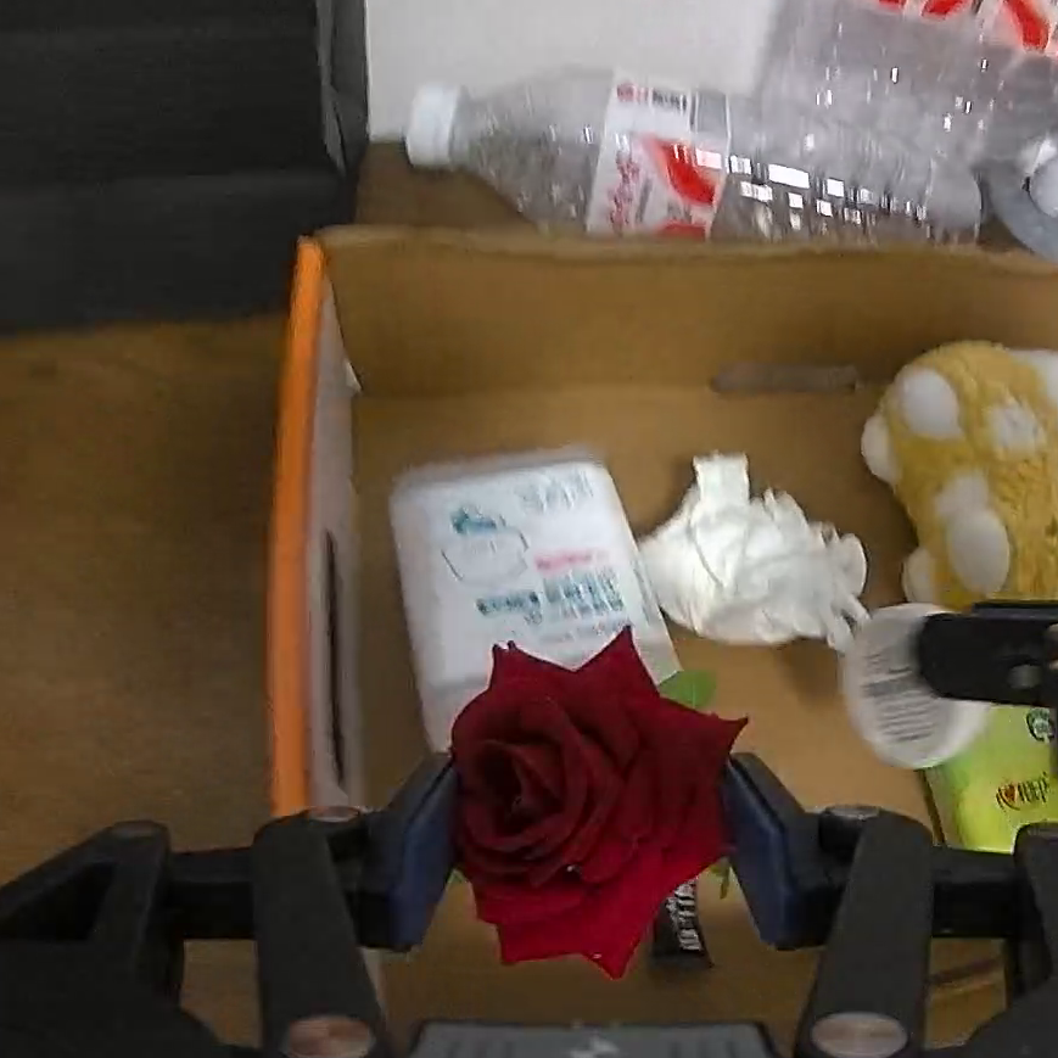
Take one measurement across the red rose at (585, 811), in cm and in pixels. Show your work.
Actual span ≈ 5.3 cm
Edges: (567, 953), (608, 646)
Span in the image = √((608 − 567)² + (953 − 646)²) = 310 px
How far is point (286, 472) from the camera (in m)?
0.200
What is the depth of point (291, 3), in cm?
20.8
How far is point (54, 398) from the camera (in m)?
0.285
